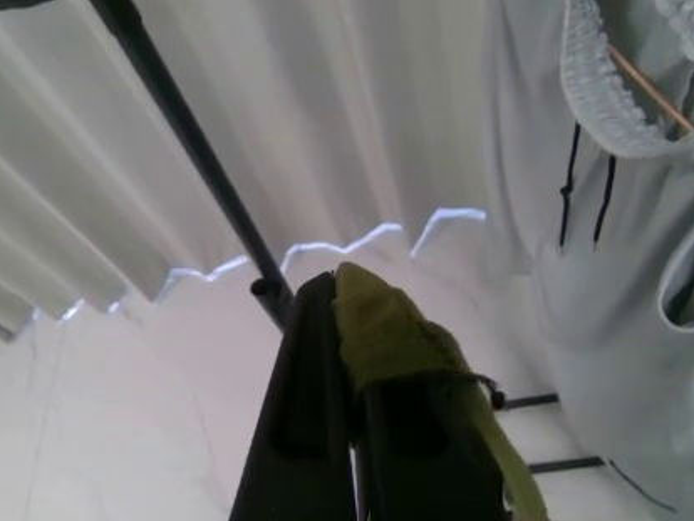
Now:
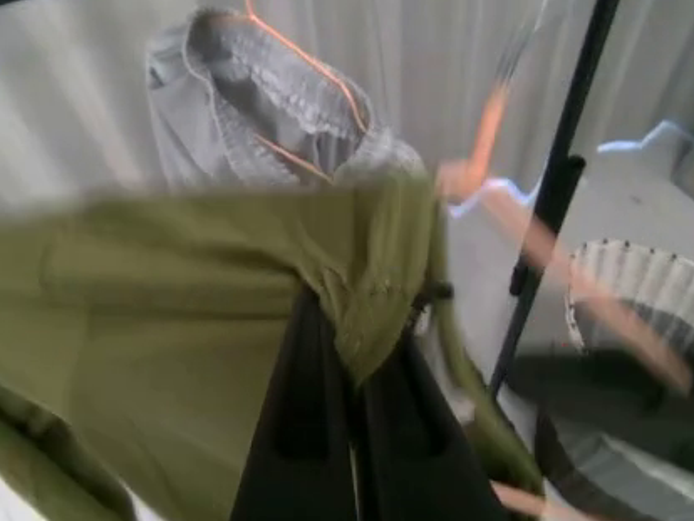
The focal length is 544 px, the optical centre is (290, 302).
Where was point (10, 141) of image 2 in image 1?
[248, 54]
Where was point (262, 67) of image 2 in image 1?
out of view
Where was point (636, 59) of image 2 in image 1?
out of view
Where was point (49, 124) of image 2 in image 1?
[288, 37]
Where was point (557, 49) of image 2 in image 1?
out of view
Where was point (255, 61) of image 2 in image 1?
out of view
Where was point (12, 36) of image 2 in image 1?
out of view
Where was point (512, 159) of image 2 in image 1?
out of view
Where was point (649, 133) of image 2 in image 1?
out of view
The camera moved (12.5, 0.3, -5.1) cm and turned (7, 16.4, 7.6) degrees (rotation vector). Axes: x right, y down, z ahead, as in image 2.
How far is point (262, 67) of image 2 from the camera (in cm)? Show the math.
In image 1: out of view, so can't triangulate
Depth ≈ 47.5 cm
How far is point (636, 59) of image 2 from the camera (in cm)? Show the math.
In image 1: out of view, so can't triangulate
Depth ≈ 139.6 cm
